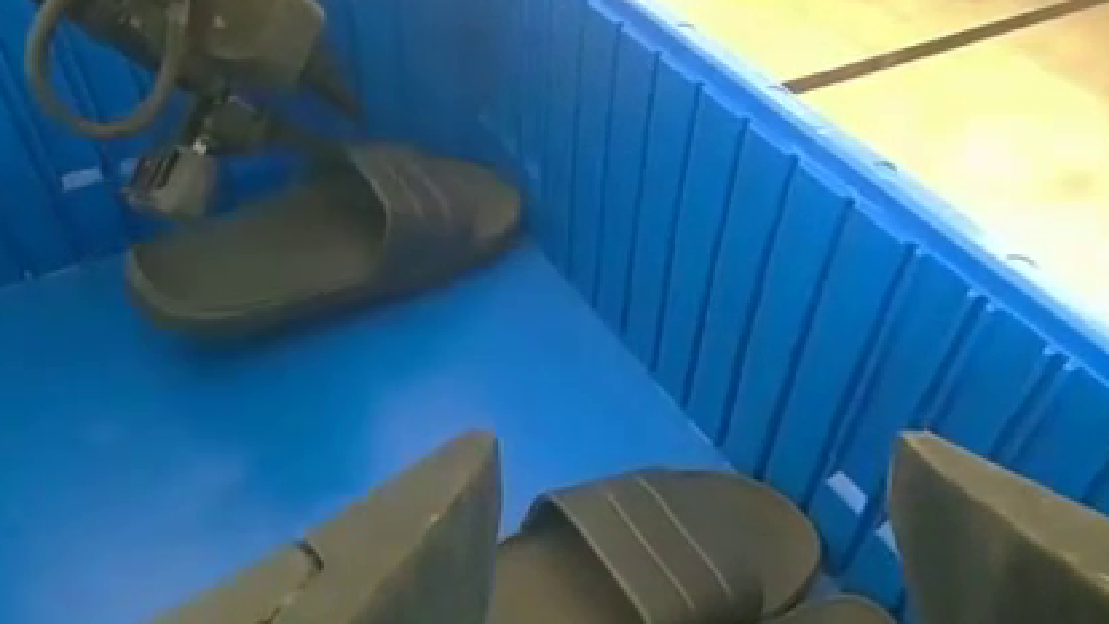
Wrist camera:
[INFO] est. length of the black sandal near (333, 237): 23.6 cm.
